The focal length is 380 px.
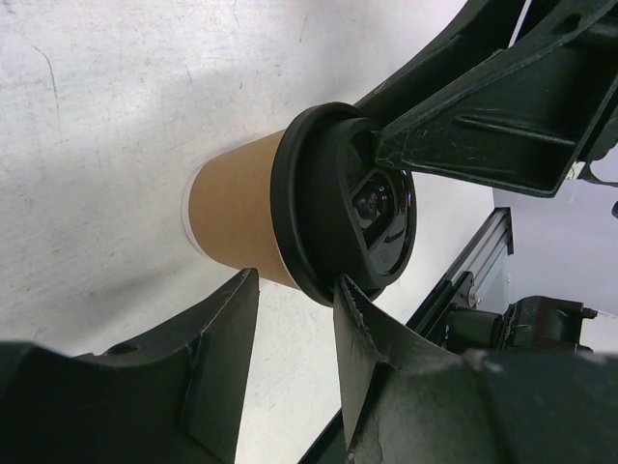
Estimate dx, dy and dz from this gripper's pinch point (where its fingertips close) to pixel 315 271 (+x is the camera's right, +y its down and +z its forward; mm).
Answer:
(8, -4, -5)

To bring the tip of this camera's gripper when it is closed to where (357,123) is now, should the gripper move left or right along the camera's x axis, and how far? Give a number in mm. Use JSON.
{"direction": "right", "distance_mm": 24}

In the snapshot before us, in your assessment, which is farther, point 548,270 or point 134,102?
point 548,270

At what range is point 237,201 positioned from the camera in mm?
164

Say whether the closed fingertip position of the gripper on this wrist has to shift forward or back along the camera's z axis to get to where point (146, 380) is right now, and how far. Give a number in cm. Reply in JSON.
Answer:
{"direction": "back", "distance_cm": 10.0}

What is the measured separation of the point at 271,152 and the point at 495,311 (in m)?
0.64

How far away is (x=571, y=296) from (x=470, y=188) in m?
0.32

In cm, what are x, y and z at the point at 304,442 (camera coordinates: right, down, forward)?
(-0.2, 16.0, 29.4)

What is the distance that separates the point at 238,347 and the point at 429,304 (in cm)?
38.5

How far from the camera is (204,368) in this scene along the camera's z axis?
0.07 m

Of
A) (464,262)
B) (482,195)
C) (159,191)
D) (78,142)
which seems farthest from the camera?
(482,195)

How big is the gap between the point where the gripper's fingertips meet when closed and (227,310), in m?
0.05

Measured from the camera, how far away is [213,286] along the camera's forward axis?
0.23 m

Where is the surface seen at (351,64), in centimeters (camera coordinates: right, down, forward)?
(3.8, -14.5, 32.0)

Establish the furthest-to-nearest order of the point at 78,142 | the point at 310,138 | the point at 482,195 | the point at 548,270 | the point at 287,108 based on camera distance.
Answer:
the point at 548,270 → the point at 482,195 → the point at 287,108 → the point at 78,142 → the point at 310,138

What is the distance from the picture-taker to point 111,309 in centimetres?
18.2

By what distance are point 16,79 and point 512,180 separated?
0.21 metres

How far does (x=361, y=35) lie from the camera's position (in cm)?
32.9

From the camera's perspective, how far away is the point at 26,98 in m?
0.15

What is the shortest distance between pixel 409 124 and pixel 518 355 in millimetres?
129

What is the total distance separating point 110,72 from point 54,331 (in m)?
0.12

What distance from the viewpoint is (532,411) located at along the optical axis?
0.100 ft

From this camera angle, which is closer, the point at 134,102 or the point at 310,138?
the point at 310,138

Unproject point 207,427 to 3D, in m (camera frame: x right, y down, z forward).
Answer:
(-0.021, 0.040, 0.078)

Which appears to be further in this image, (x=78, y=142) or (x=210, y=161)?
(x=210, y=161)

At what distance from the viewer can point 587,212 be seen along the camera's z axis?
23.77 inches

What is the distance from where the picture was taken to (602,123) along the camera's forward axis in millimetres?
155
